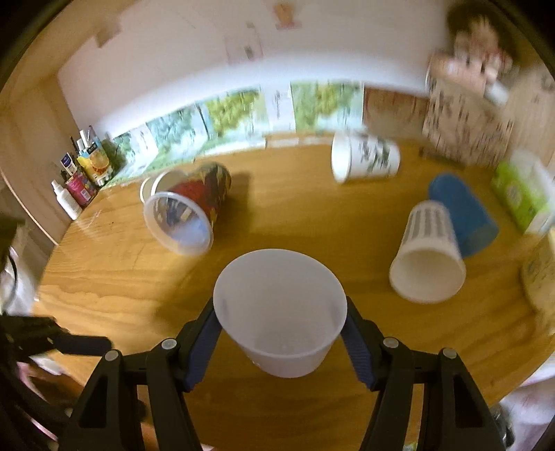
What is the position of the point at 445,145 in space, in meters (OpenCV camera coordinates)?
(0.336, -0.206, 0.307)

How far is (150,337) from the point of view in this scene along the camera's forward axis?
0.622ft

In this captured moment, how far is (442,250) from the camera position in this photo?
0.131 meters

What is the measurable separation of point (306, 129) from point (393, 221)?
0.293 meters

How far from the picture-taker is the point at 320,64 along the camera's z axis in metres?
0.308

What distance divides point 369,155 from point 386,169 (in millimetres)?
36

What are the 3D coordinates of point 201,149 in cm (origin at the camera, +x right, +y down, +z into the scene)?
(-18.0, -21.7, 42.4)

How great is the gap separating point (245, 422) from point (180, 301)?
0.142 meters

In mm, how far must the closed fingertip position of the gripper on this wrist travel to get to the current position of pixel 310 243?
120

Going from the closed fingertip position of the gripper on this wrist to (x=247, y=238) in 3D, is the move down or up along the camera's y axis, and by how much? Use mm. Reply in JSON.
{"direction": "up", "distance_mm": 45}

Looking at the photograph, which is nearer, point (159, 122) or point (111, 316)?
point (111, 316)

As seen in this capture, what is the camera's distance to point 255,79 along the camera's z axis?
0.343 metres

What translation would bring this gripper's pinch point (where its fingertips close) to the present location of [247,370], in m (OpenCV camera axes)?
(-0.032, 0.074, 0.036)

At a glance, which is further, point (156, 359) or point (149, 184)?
point (149, 184)

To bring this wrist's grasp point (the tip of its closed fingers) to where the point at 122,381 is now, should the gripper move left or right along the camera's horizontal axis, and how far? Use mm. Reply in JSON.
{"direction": "left", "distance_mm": 58}

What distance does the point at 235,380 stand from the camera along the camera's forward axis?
161 mm

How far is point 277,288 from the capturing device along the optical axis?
104mm

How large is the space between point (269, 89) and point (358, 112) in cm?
20.1

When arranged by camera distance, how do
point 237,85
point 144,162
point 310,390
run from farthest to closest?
point 144,162, point 237,85, point 310,390

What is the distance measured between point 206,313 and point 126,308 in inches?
8.09

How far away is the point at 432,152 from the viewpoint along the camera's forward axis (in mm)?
315

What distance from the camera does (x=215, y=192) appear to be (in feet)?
0.782

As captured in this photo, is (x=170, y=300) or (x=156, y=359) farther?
(x=170, y=300)

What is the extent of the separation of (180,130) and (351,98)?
1.325ft

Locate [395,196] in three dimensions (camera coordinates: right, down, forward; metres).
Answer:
(0.161, -0.069, 0.267)

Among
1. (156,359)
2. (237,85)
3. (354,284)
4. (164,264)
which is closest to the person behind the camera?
(156,359)

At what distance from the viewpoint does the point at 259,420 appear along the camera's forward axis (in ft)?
0.449
